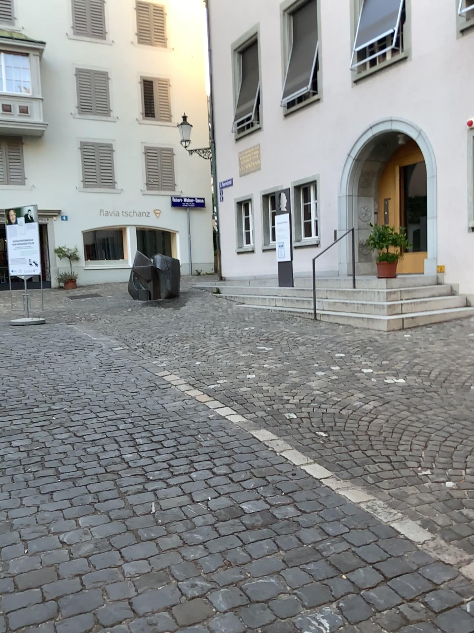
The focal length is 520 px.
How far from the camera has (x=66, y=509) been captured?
2719 mm

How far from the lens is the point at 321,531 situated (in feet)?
8.31

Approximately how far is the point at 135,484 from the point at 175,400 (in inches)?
67.1

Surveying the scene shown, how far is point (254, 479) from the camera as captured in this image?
310 cm

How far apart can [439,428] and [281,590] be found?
7.38ft

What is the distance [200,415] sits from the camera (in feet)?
14.3

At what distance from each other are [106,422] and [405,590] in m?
2.64

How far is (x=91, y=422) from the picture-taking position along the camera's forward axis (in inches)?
161

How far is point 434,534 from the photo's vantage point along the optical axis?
255 centimetres

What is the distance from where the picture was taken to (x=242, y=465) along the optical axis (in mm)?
3311

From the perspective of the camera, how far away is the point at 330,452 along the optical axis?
352 cm

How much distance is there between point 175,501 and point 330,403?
1994 millimetres

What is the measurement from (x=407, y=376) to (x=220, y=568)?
3.21 meters

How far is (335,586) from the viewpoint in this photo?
212 centimetres

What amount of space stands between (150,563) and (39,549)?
0.53 meters

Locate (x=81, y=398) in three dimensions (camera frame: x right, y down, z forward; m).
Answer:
(-1.41, 0.81, 4.78)

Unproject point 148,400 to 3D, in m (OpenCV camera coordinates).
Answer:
(-0.79, 0.82, 4.71)

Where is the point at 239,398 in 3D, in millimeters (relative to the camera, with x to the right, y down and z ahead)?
(31, 782, 4637)
